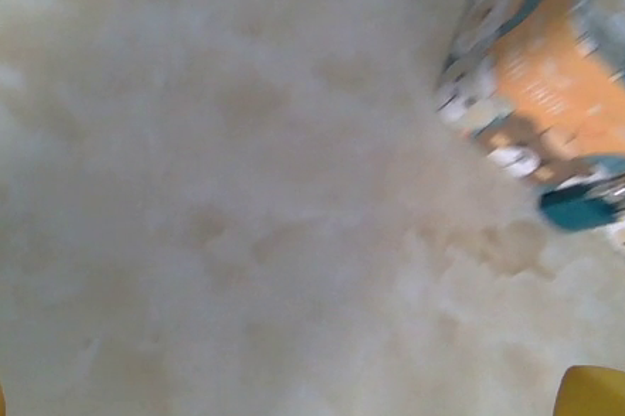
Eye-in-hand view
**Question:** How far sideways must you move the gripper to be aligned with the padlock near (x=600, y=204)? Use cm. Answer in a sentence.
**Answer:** The side-to-side move that centers the gripper on the padlock near (x=600, y=204) is 14.4 cm to the right.

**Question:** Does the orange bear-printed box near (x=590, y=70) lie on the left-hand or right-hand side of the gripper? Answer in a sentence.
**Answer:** With respect to the fingers, the orange bear-printed box near (x=590, y=70) is located on the right.

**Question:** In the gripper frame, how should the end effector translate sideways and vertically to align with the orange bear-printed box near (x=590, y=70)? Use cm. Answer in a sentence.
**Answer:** The alignment correction needed for the orange bear-printed box near (x=590, y=70) in the gripper frame is 11.0 cm to the right and 2.4 cm up.

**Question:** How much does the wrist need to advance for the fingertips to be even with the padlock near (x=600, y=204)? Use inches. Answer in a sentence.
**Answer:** The remaining forward travel before the fingers are even with the padlock near (x=600, y=204) is 5.9 in.

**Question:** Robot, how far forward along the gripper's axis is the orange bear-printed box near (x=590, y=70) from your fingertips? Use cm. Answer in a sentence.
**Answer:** In the gripper's forward direction, the gap from the tips to the orange bear-printed box near (x=590, y=70) measures 12.6 cm.

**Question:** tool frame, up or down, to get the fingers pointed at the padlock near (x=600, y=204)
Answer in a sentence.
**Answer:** In the gripper's own frame, the vertical direction toward the padlock near (x=600, y=204) is down.

